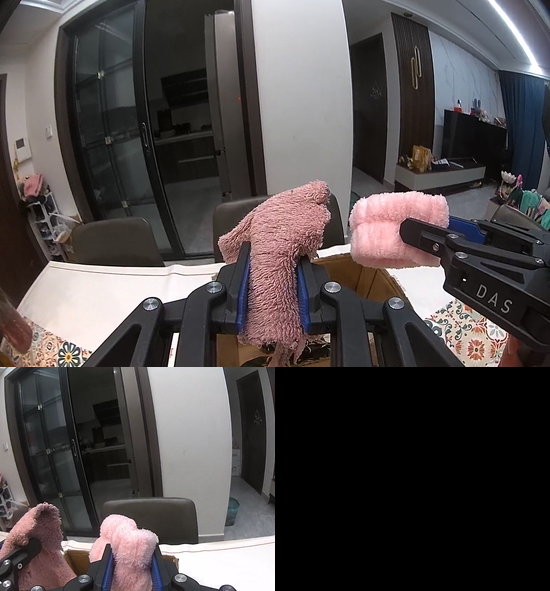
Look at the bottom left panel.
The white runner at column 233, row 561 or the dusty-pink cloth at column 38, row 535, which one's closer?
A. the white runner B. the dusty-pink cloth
B
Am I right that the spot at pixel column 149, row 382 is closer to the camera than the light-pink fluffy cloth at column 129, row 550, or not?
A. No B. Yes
A
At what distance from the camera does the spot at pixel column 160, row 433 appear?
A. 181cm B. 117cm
B
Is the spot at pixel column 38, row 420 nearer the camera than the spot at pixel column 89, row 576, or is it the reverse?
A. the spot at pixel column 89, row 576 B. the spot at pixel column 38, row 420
A
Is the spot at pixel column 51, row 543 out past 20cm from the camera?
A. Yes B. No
B
